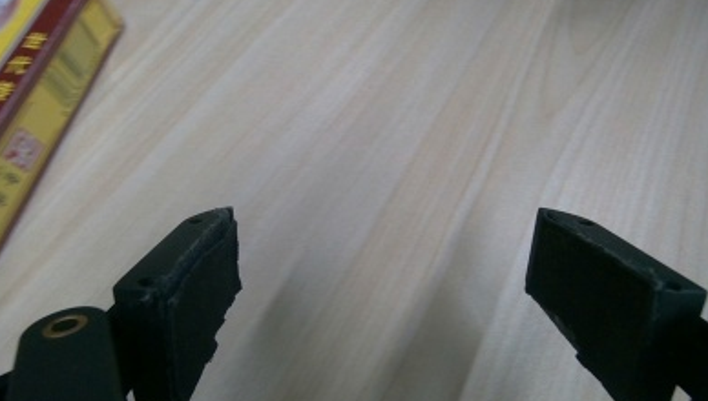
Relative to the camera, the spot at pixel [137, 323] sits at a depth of 2.4 inches.
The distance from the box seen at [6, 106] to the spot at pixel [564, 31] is 8.3 inches.
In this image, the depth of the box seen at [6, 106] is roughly 4.7 inches.
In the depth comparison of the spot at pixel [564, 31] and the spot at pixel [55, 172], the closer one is the spot at pixel [55, 172].
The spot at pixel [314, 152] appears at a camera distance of 5.7 inches.
